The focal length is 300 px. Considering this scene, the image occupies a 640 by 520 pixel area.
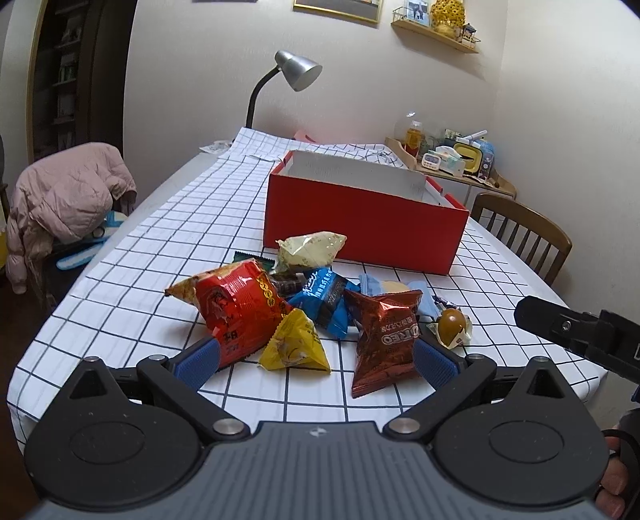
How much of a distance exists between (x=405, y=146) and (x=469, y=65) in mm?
672

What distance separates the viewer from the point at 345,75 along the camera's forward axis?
1.154 m

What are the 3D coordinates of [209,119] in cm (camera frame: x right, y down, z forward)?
(-48.3, -65.9, 116.8)

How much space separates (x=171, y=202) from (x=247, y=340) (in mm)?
418

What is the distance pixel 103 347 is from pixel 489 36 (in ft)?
6.356

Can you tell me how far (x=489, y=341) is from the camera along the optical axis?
1.027ft

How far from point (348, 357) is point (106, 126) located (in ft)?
9.486

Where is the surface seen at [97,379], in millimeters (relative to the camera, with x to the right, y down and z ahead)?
(-70, 36, 72)

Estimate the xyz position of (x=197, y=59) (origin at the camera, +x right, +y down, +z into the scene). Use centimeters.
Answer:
(-52.8, -91.5, 100.9)

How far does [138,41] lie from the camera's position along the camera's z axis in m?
0.891

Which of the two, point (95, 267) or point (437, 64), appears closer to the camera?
point (95, 267)

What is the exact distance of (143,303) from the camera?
28.2 centimetres

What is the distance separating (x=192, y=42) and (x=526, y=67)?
63.24 inches

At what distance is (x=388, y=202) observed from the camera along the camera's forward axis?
376 mm

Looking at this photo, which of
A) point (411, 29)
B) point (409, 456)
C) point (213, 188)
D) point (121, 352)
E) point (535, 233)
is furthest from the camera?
point (411, 29)

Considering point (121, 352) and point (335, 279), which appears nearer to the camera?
point (121, 352)

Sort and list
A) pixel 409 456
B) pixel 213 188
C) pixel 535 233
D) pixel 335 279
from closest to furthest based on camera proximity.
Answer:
pixel 409 456, pixel 335 279, pixel 213 188, pixel 535 233

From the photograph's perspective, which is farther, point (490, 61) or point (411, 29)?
point (490, 61)

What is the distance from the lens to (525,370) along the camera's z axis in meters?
0.074

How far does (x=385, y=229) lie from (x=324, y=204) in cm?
8.9

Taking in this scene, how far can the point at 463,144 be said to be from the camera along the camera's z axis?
1.237 meters

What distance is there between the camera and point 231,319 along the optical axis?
0.224 m

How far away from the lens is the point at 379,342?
0.241 m
